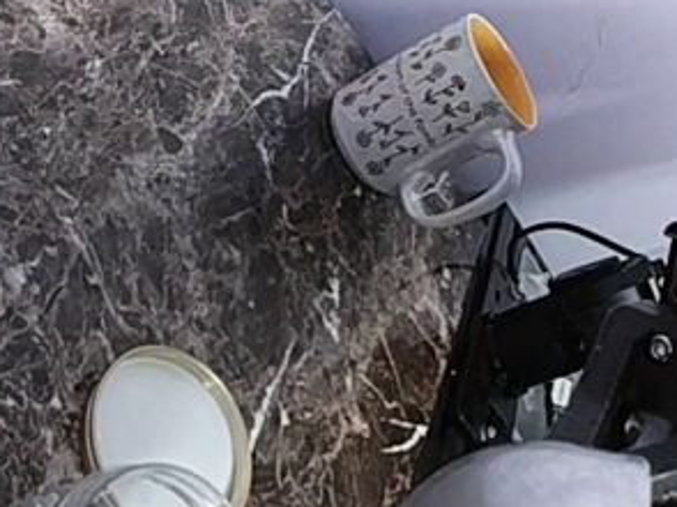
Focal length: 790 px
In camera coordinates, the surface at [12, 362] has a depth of 278 millimeters.
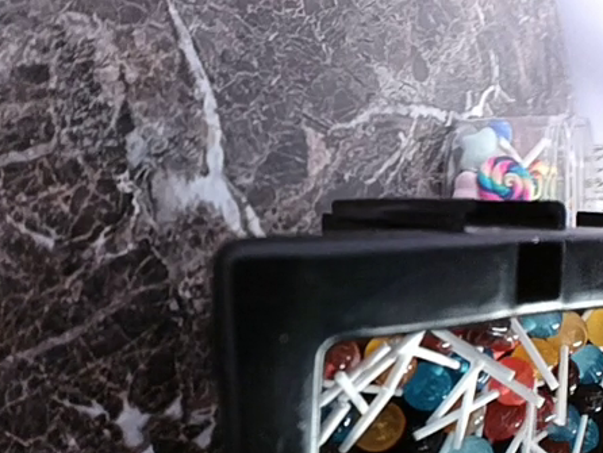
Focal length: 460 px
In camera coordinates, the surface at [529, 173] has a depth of 192 millimeters.
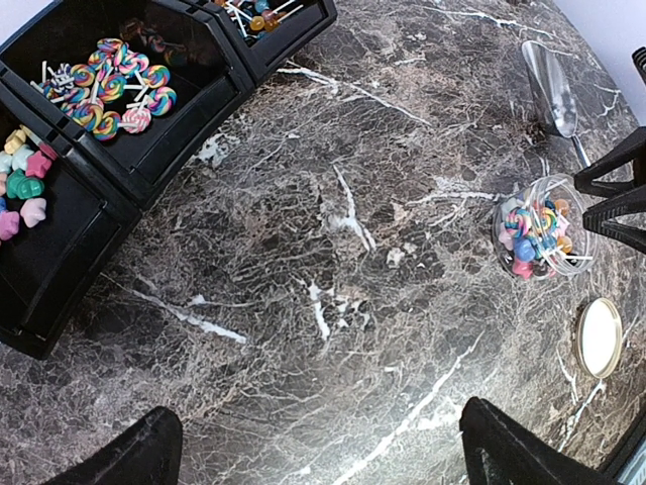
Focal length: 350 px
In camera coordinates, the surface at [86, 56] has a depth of 240 millimeters.
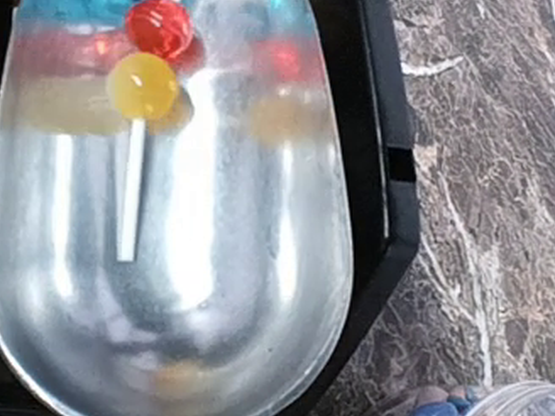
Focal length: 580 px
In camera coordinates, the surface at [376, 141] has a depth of 115 millimeters.
